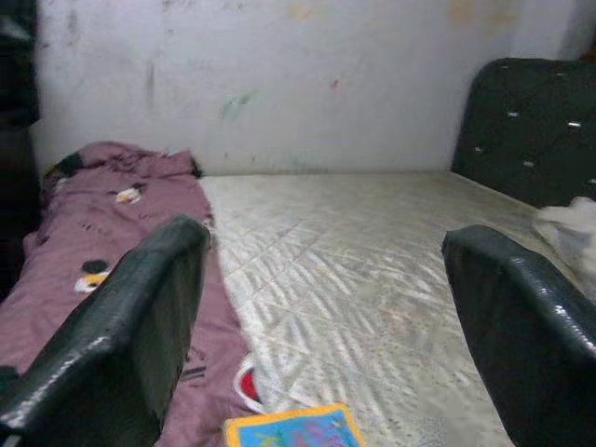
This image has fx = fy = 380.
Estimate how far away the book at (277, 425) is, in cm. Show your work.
Real size ≈ 14.9 cm
Edges: (224, 425), (355, 425)
Size in pixels = 355 − 224 = 131 px
Distance from the camera = focal length × real size / size in pixels = 380 × 14.9 / 131 = 43.2 cm
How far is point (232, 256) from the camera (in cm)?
80.9
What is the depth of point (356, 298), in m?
0.668
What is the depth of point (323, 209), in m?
1.095
